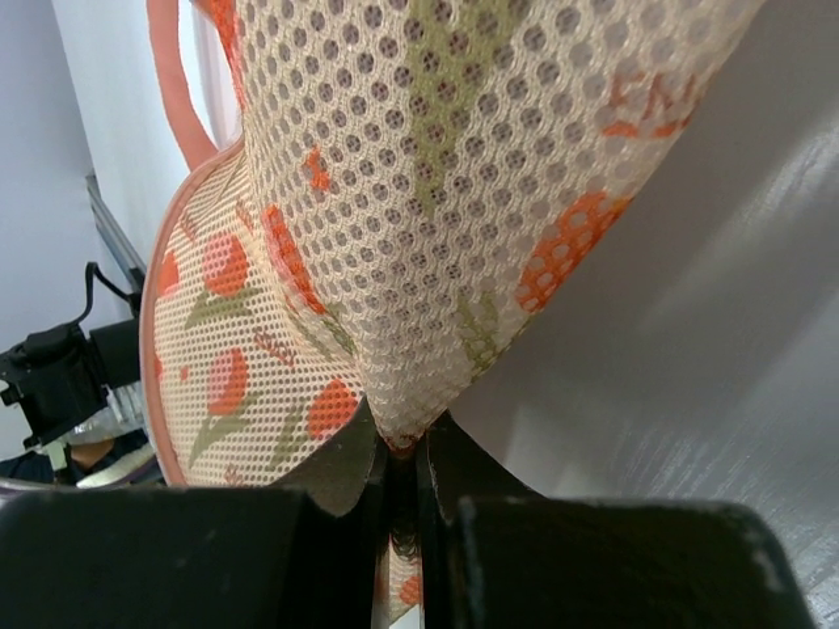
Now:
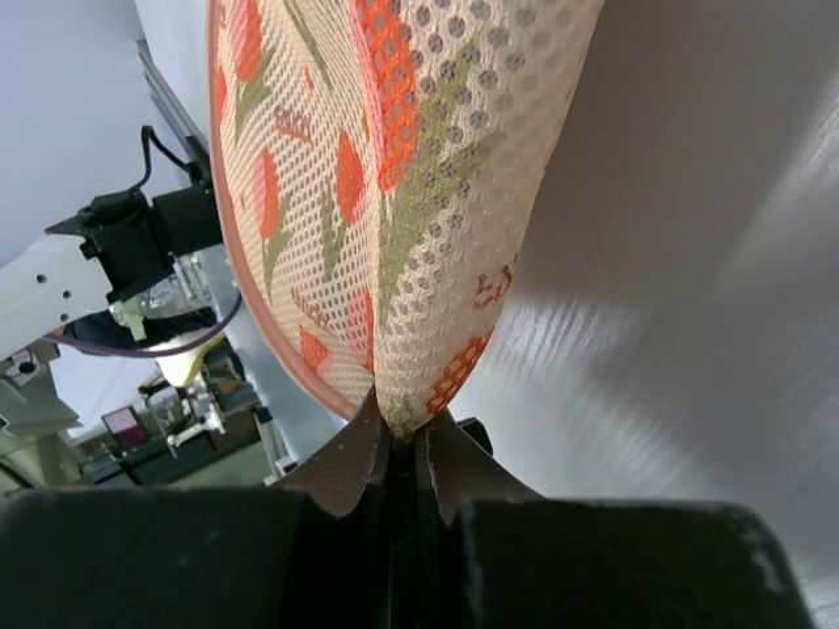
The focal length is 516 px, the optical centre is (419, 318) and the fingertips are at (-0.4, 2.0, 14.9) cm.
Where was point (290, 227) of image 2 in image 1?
[251, 417]
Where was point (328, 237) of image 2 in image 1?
[285, 439]
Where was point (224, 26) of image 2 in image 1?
[189, 235]
